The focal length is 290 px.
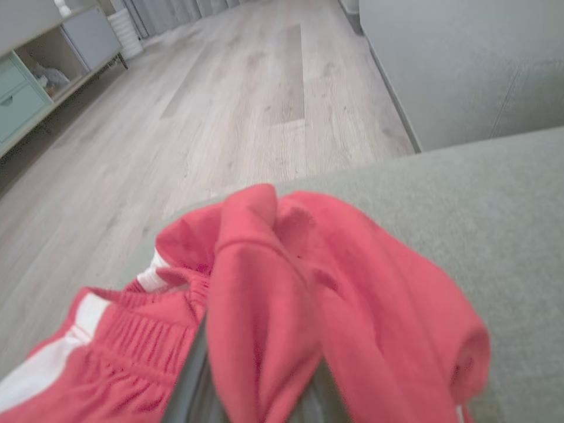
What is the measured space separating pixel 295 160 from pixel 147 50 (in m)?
2.555

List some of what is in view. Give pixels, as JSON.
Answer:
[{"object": "garment", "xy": [346, 294]}]

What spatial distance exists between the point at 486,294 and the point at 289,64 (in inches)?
59.42

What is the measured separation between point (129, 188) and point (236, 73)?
910 mm

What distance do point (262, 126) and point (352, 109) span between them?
1.058ft

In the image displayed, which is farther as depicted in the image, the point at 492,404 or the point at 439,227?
the point at 439,227

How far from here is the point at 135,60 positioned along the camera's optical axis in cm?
249.8

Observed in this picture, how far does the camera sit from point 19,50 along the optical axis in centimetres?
172.0

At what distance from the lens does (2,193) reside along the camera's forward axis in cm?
132.3

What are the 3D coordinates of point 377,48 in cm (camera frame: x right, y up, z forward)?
(30.6, 52.7, 97.5)

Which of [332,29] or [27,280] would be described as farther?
[332,29]

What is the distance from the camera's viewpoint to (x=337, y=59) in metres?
1.349

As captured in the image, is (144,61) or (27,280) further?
(144,61)

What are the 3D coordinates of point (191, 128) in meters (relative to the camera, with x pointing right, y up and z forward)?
(-0.399, 0.364, 1.246)

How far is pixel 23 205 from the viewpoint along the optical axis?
1171mm

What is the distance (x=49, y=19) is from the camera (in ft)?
6.516

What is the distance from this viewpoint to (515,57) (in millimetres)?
391

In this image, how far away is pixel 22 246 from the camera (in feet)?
3.109
